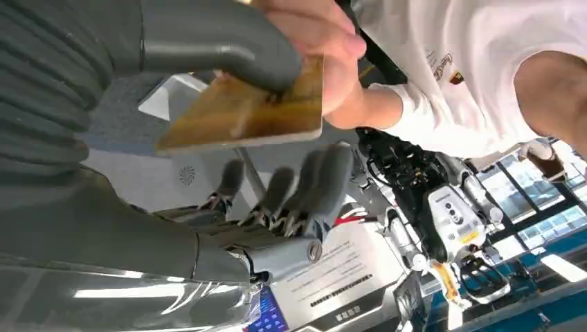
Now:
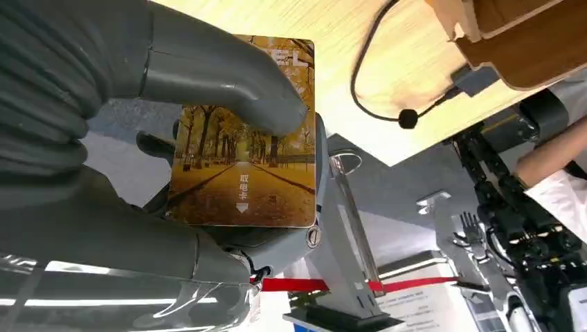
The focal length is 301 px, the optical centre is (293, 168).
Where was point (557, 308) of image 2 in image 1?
[422, 211]
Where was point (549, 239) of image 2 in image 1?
[412, 158]
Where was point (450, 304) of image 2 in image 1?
[372, 245]
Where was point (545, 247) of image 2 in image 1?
[409, 164]
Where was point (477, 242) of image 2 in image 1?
[360, 173]
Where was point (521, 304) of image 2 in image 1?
[397, 215]
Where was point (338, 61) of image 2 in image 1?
out of view
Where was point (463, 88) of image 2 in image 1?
out of view
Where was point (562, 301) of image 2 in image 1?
[424, 204]
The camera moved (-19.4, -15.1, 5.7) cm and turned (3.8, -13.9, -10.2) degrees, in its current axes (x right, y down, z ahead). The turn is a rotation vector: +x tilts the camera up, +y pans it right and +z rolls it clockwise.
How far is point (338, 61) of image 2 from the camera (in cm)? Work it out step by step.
Match in image 1: out of view, so can't triangulate
Depth ~ 28.9 cm
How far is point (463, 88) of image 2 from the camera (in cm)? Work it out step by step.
Match in image 1: out of view, so can't triangulate
Depth ~ 35.0 cm
